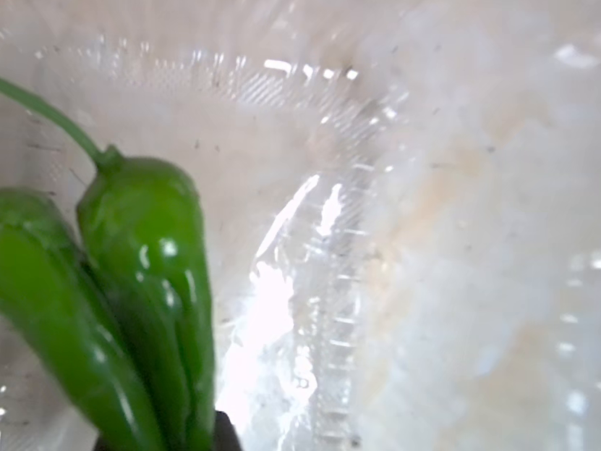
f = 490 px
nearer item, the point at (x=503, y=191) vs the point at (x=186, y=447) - The point at (x=186, y=447)
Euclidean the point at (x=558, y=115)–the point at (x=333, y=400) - 0.102 m
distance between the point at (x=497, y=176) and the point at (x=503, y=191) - 0.005 m
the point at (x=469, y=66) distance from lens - 0.155 m
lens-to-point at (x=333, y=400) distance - 0.153 m
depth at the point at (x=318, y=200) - 0.143 m
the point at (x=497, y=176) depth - 0.163 m
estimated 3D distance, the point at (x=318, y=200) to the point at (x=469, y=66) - 0.057 m
